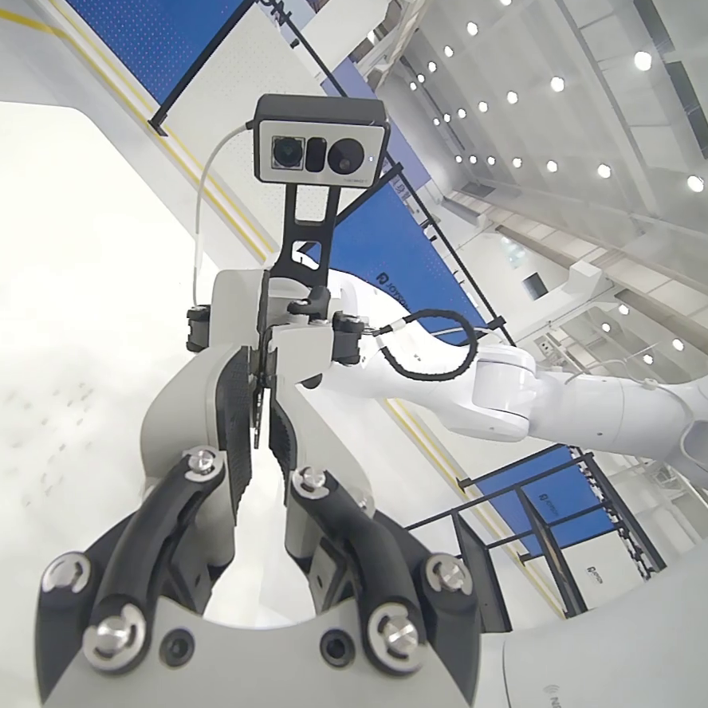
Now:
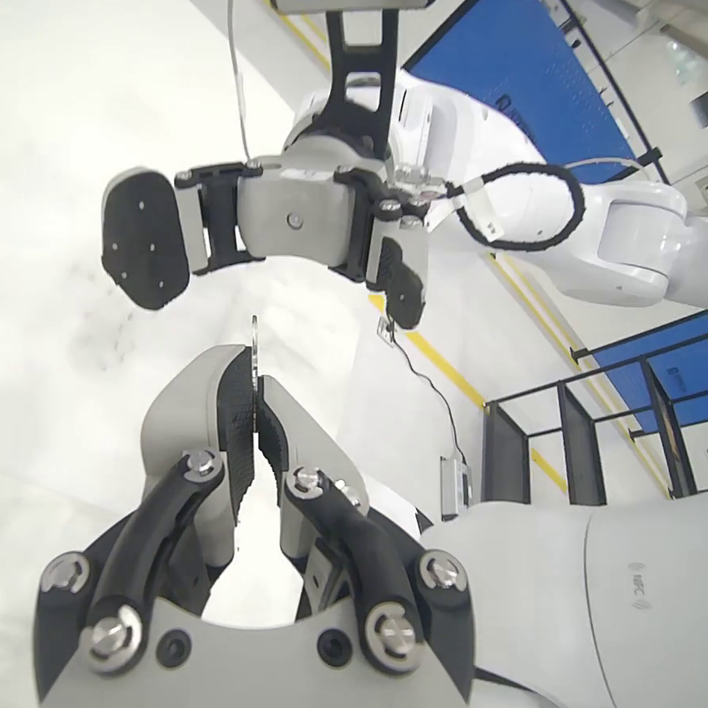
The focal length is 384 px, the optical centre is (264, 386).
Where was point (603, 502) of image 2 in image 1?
[509, 629]
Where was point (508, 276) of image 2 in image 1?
[400, 417]
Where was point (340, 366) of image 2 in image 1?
[264, 499]
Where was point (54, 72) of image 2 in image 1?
[18, 221]
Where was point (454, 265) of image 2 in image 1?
[356, 408]
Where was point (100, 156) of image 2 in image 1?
[51, 296]
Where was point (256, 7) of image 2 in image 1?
[188, 186]
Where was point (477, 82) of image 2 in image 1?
[361, 262]
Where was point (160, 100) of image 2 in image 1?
[111, 256]
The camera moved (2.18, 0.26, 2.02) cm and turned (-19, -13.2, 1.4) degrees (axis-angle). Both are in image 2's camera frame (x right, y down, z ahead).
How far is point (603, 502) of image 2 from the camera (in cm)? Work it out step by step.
Match in image 1: (509, 629)
Lens distortion: too large to triangulate
Estimated depth ≈ 182.9 cm
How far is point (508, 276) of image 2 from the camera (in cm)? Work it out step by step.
Match in image 1: (400, 417)
Lens distortion: small
Without the rotation = (400, 417) rotated by (19, 13.2, -1.4) degrees = (517, 278)
Parallax in x = 517 − 508 = 9 px, too small to triangulate
Estimated depth ≈ 356.4 cm
